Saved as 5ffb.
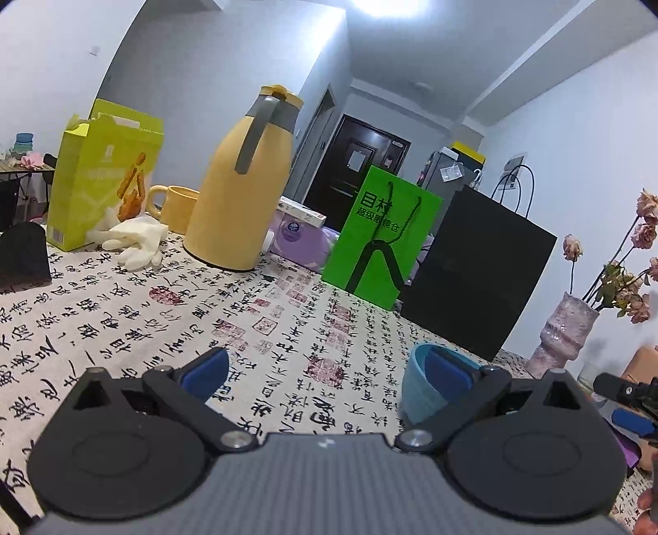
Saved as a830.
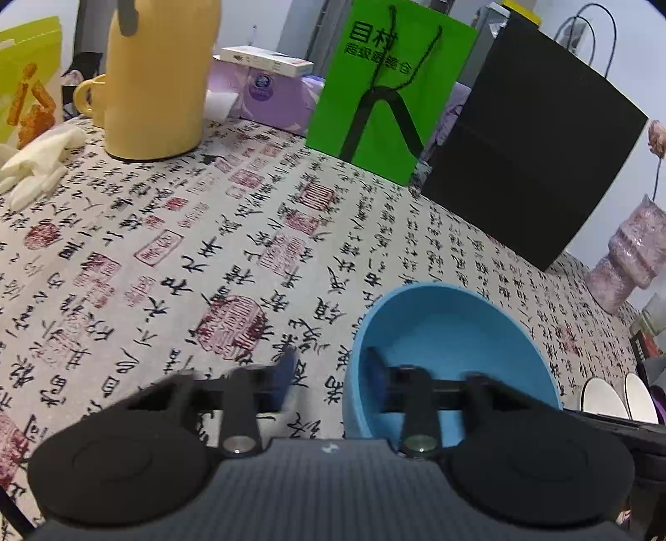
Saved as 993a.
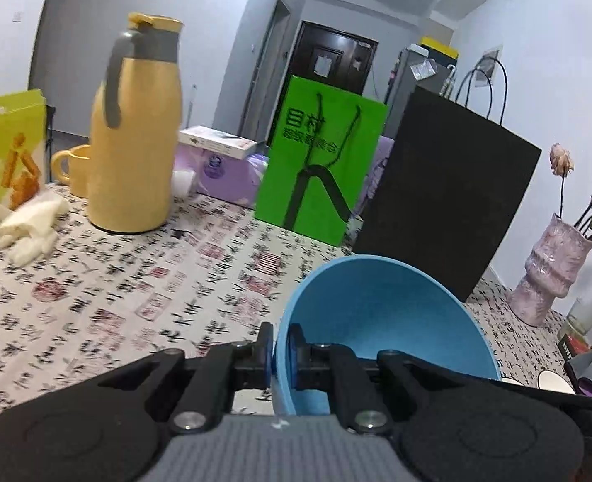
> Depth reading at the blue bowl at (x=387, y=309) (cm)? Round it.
21 cm
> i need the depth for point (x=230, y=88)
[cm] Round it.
278 cm
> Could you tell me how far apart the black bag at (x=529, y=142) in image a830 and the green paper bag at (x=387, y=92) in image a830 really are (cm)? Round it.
22 cm
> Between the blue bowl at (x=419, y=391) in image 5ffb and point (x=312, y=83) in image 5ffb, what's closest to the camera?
The blue bowl at (x=419, y=391) in image 5ffb
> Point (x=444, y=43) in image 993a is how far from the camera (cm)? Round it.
295 cm
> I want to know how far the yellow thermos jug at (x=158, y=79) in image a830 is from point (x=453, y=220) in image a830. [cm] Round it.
44 cm
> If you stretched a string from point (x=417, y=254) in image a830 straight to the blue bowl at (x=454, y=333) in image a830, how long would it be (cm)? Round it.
16 cm
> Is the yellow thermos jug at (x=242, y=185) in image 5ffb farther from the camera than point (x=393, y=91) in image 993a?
No
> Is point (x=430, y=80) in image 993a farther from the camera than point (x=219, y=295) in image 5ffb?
Yes
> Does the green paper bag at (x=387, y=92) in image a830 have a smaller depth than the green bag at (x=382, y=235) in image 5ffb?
Yes
